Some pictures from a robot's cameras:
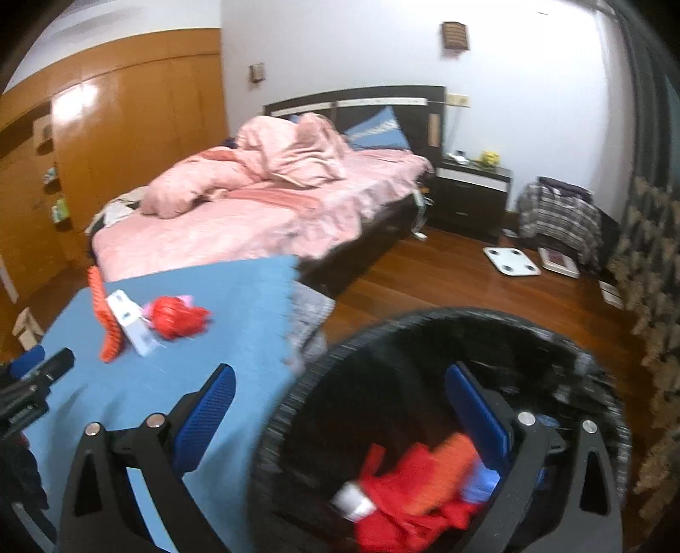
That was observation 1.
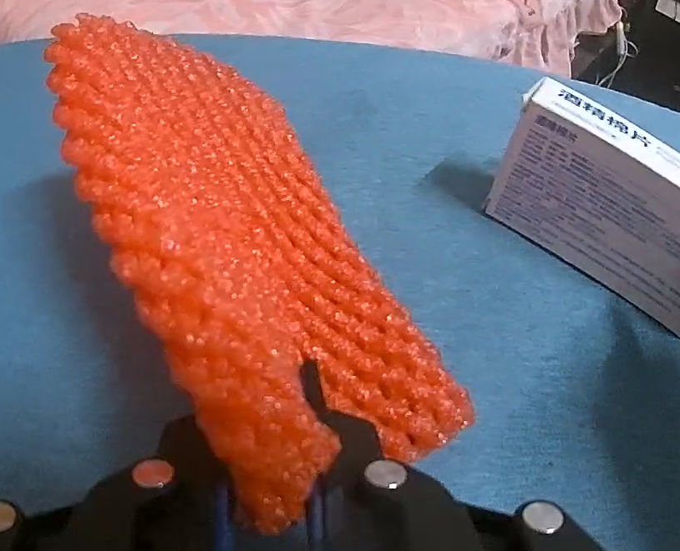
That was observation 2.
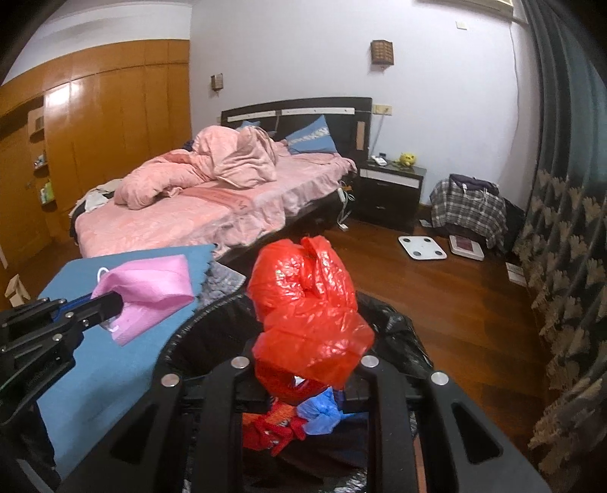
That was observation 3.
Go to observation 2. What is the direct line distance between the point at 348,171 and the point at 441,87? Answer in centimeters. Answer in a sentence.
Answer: The distance separating the point at 348,171 and the point at 441,87 is roughly 10.6 cm.
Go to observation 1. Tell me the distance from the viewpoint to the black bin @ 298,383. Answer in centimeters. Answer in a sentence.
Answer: The black bin @ 298,383 is at a depth of 22.1 cm.
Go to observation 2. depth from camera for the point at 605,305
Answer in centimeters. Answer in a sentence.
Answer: The depth of the point at 605,305 is 18.4 cm.
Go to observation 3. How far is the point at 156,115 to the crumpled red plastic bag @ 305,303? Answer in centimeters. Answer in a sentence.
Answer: Between the point at 156,115 and the crumpled red plastic bag @ 305,303, the distance is 379.8 cm.
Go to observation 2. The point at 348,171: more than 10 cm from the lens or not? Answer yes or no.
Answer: Yes.
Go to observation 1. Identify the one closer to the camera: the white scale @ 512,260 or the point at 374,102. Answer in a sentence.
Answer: In the depth comparison of the white scale @ 512,260 and the point at 374,102, the closer one is the white scale @ 512,260.
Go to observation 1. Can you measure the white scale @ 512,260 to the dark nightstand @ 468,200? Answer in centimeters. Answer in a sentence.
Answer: The white scale @ 512,260 and the dark nightstand @ 468,200 are 47.3 cm apart.
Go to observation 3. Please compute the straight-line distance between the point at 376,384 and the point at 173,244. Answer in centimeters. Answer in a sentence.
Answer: Going straight from the point at 376,384 to the point at 173,244 covers 84.4 cm.
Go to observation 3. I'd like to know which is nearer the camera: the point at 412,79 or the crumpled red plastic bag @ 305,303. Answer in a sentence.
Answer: Comparing the point at 412,79 with the crumpled red plastic bag @ 305,303, the nearer to the camera is the crumpled red plastic bag @ 305,303.
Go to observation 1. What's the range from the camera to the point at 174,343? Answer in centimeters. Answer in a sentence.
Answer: The point at 174,343 is at a depth of 28.4 cm.
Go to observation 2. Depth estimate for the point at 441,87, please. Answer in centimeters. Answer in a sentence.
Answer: From where the picture was taken, the point at 441,87 is about 27.9 cm away.
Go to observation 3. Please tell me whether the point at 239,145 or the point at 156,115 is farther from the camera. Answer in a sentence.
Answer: Depth comparison of the point at 239,145 and the point at 156,115: the farther is the point at 156,115.
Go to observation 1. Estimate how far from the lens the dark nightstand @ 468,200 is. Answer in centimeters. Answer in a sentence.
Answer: Measured from the camera, the dark nightstand @ 468,200 is 145.3 cm away.
